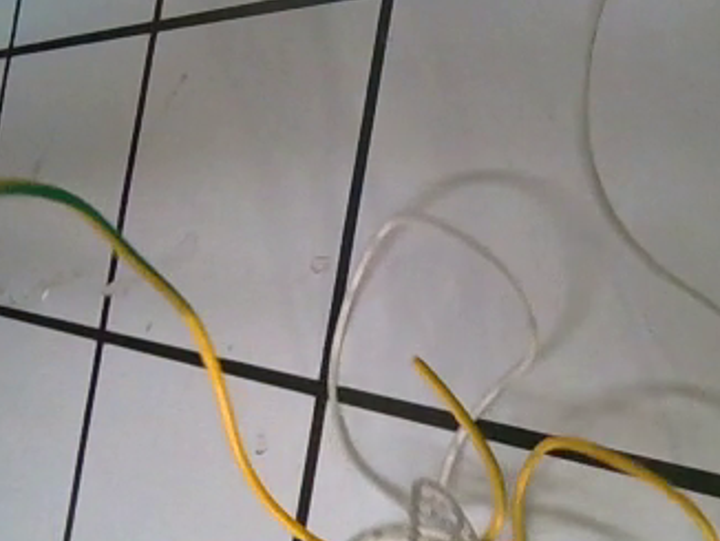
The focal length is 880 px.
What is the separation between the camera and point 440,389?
0.186 m

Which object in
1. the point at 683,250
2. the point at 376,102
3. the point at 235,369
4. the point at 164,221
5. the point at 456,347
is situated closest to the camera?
the point at 683,250

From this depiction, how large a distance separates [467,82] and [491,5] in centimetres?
1.8

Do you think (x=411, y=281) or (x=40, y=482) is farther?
(x=40, y=482)

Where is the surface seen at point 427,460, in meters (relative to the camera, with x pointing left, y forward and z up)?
(-0.015, 0.187, -0.041)

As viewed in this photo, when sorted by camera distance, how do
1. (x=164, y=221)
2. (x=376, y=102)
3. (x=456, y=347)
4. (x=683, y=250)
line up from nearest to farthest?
(x=683, y=250) → (x=456, y=347) → (x=376, y=102) → (x=164, y=221)

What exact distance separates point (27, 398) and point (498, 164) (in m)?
0.198

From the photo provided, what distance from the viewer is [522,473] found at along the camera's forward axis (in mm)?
170

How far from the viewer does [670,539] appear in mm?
150

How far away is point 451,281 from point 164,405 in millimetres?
104

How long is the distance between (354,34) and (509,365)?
9.6 cm

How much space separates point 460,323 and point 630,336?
0.127ft

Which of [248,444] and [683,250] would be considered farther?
[248,444]

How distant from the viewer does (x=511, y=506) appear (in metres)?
0.170

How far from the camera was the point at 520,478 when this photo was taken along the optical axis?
170 mm

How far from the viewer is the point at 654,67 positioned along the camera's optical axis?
166 millimetres

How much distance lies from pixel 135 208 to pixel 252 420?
0.088 meters

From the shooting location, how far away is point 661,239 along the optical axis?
6.28 inches

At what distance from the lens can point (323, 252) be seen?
218 mm

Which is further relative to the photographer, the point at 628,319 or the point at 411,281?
the point at 411,281

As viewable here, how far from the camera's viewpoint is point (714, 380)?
14.9 cm

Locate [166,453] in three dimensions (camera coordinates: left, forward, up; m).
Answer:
(0.055, 0.247, -0.052)

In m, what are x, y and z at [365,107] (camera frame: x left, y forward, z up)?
(-0.001, 0.216, 0.040)
